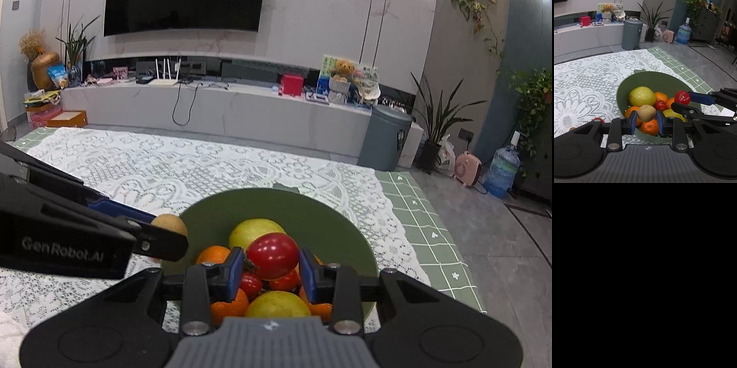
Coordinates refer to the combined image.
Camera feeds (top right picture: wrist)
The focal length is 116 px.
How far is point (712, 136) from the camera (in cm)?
6.4
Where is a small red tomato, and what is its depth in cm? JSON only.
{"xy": [659, 105], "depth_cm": 27.9}
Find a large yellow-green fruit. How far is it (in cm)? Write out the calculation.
Location: (642, 96)
Endpoints: (628, 97), (654, 95)
Apparent span = √((654 − 628)² + (97 − 95)²) = 26 px
True span ≈ 6.5 cm
Distance = focal length × true span / apparent span = 116 × 6.5 / 26 = 29.0 cm
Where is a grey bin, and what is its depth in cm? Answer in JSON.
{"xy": [631, 34], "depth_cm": 137.2}
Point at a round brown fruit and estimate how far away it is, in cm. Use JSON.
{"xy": [647, 113], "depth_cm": 14.8}
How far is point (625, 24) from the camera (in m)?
1.313
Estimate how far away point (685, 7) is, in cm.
201.9
